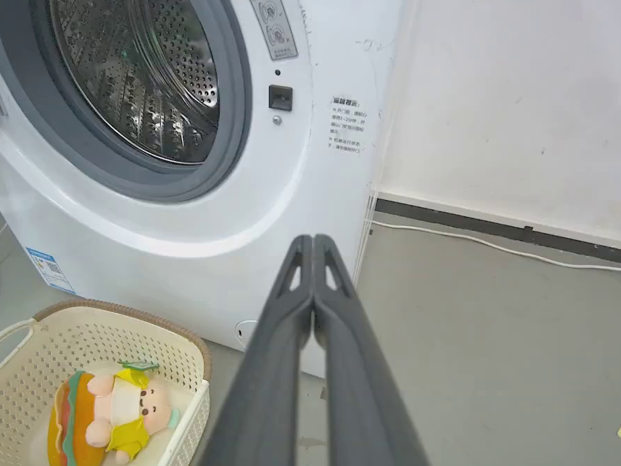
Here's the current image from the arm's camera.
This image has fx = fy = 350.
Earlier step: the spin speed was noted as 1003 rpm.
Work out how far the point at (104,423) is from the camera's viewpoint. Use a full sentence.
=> As far as I can tell, the point at (104,423) is 18.1 in from the camera.
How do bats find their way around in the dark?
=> Many bats use echolocation, making high-pitched calls and listening for the echoes.
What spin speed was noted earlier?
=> 1003 rpm
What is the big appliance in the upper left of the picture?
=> A front-loading washing machine
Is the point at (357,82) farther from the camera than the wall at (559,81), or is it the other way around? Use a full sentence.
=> Given the point at (357,82) and the wall at (559,81), the farther one from the lens is the wall at (559,81).
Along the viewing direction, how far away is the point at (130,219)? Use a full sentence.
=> The picture puts the point at (130,219) at a depth of 20.2 in.
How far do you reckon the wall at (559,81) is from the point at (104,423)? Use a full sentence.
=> The point at (104,423) lies at a distance from the wall at (559,81) of about 39.2 in.
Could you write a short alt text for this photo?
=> A gripper points towards an open white washing machine, with a cream basket of colourful toys on the floor beside it.
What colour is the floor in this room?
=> The floor is grey.
